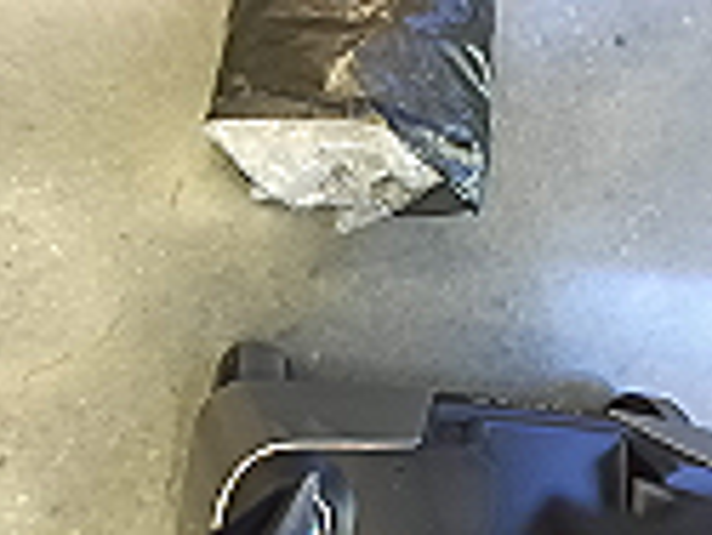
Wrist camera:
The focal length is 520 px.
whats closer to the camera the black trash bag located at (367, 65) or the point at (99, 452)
black trash bag located at (367, 65)
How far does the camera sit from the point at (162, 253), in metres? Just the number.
0.638
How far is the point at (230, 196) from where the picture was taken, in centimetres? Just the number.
65.1
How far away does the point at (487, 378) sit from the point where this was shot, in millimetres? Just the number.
762
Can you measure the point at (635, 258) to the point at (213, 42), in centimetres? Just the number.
71.8
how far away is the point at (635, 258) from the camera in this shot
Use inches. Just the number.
33.0
